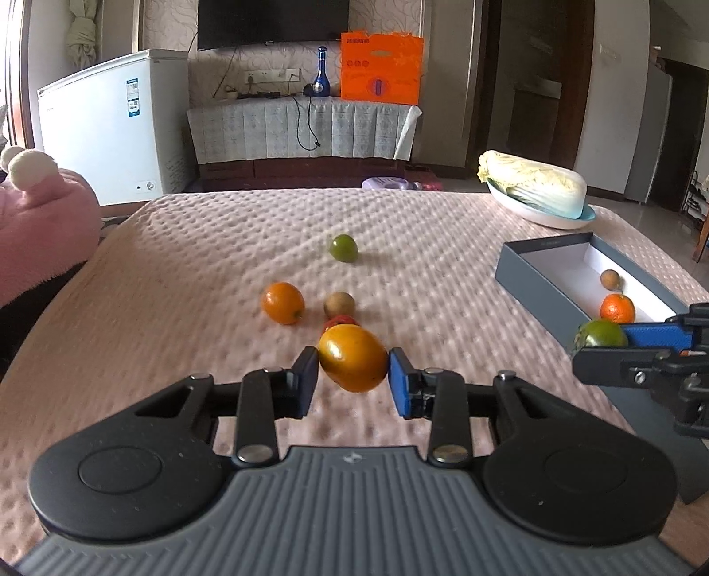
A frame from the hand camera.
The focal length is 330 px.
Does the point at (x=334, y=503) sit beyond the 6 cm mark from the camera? No
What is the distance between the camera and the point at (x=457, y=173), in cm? 214.3 cm
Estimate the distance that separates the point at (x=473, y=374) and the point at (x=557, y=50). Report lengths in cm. 408.6 cm
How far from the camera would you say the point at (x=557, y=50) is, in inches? 97.9 in
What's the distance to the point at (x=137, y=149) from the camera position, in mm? 1305 mm
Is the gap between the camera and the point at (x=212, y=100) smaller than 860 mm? No
